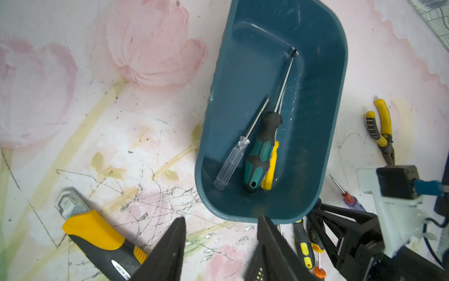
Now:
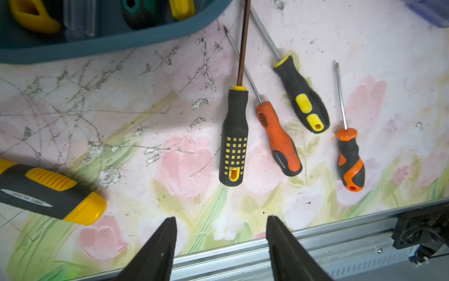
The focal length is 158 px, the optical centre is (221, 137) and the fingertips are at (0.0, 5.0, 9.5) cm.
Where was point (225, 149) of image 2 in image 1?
[257, 274]
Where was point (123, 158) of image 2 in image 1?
[189, 251]
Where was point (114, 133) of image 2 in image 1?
[194, 232]
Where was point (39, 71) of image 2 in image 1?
[179, 184]
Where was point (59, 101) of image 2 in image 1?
[177, 203]
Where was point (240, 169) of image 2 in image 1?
out of view
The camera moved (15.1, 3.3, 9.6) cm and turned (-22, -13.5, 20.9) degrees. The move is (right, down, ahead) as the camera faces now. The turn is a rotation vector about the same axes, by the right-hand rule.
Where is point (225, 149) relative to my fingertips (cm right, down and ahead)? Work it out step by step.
Same point in image 1: (257, 274)
Lens distortion: small
Corrected for the turn = (257, 274) rotated by (22, 13.5, -20.9) degrees = (320, 176)
Disparity in x = 320 − 225 = 95 px
Pixels from centre = 320 − 221 = 99 px
Depth = (focal length × move right − pixels from centre × move ahead) ÷ disparity = (158 × 15.1 − 99 × 9.6) ÷ 95 = (2385.8 − 950.4) ÷ 95 = 1435.4 ÷ 95 = 15.1 cm
Right of the camera = (x − centre x) × depth ÷ focal length = (225 − 221) × 15.1 ÷ 158 = 0.4 cm
Down from the camera = (y − centre y) × depth ÷ focal length = (149 − 137) × 15.1 ÷ 158 = 1.1 cm
From the fingertips = (right, down, depth) − fingertips = (0.4, 1.1, 15.1) − (0.0, 5.0, 9.5) = (0.4, -3.9, 5.6) cm
Would the fingertips close on that exact spot? no
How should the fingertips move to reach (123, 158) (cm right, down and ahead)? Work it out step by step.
Same point in image 1: (189, 251)
Lens distortion: small
Corrected for the turn = (189, 251) rotated by (22, 13.5, -20.9) degrees = (254, 174)
Disparity in x = 254 − 123 = 131 px
Pixels from centre = 254 − 221 = 33 px
Depth = (focal length × move right − pixels from centre × move ahead) ÷ disparity = (158 × 15.1 − 33 × 9.6) ÷ 131 = (2385.8 − 316.8) ÷ 131 = 2069 ÷ 131 = 15.8 cm
Right of the camera = (x − centre x) × depth ÷ focal length = (123 − 221) × 15.8 ÷ 158 = -9.8 cm
Down from the camera = (y − centre y) × depth ÷ focal length = (158 − 137) × 15.8 ÷ 158 = 2.1 cm
From the fingertips = (right, down, depth) − fingertips = (-9.8, 2.1, 15.8) − (0.0, 5.0, 9.5) = (-9.8, -2.9, 6.3) cm
Would the fingertips close on that exact spot? no
